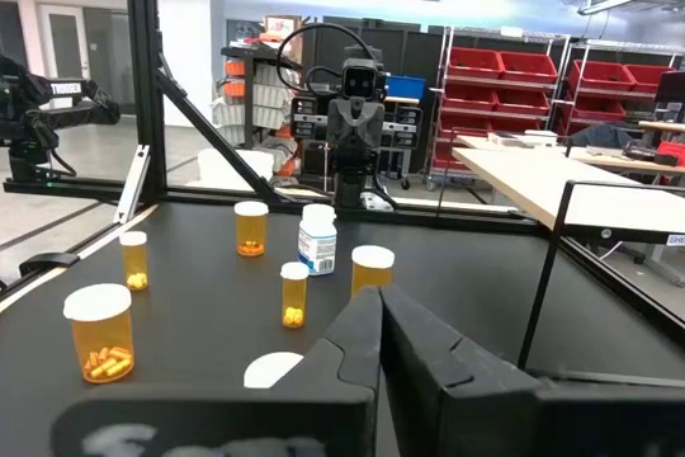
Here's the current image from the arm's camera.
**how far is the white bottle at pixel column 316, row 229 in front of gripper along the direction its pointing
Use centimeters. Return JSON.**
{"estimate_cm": 38.4}

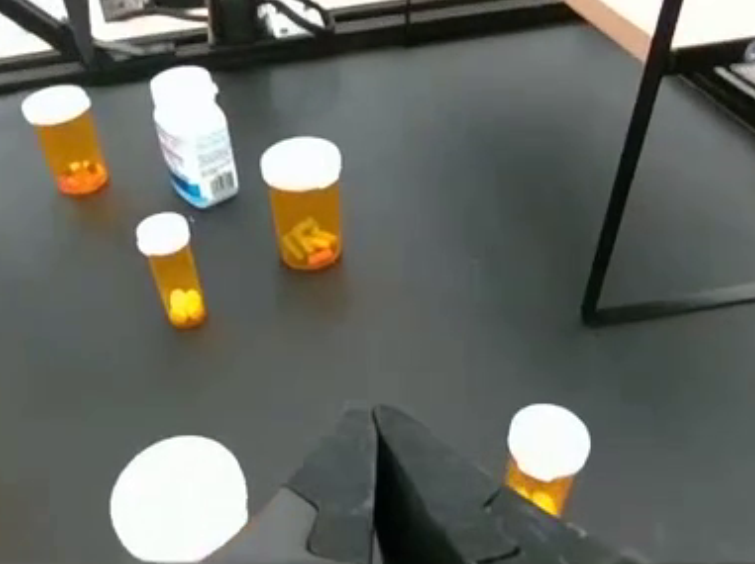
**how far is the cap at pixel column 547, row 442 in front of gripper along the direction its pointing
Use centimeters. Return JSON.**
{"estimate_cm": 9.9}

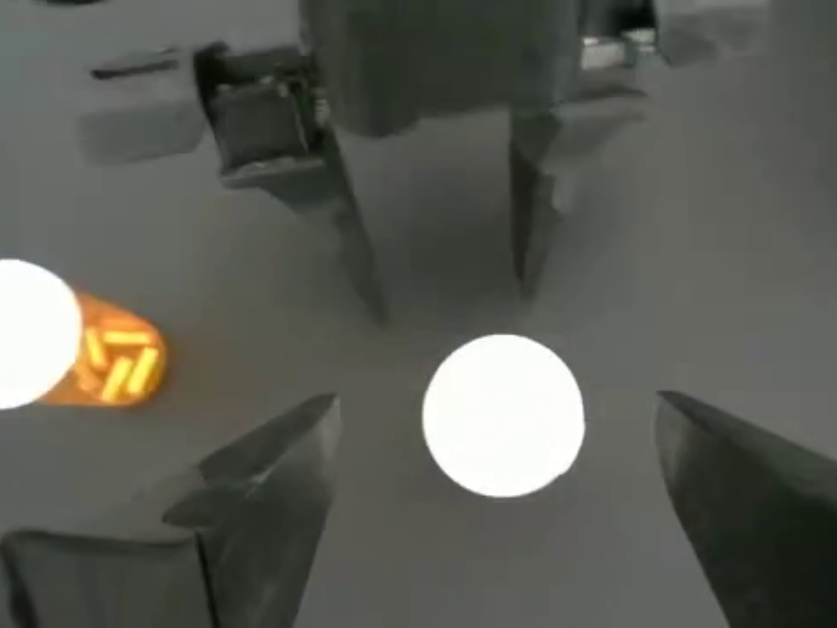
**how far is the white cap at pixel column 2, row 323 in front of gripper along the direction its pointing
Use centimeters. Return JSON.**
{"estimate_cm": 6.6}

